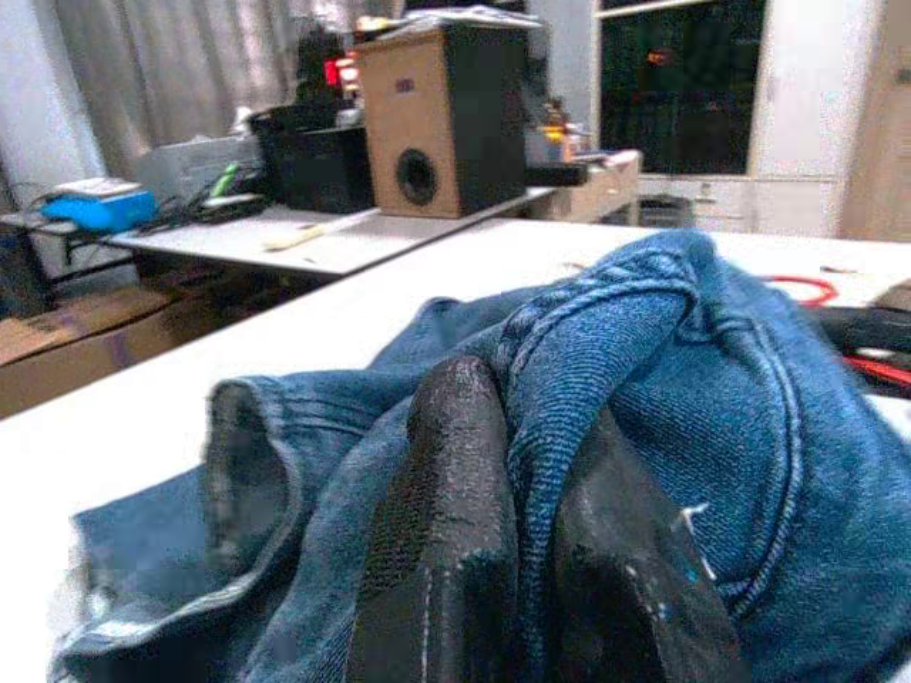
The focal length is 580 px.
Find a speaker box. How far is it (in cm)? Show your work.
Pixel: (441, 88)
Opposite edges: (441, 27), (441, 216)
Apparent size = 216 − 27 = 189 px
Physical size ≈ 31.6 cm
Distance = focal length × physical size ÷ apparent size = 580 × 31.6 ÷ 189 = 97.0 cm
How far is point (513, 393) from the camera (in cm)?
7.7
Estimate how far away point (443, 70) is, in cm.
97.4
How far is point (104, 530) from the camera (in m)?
0.329
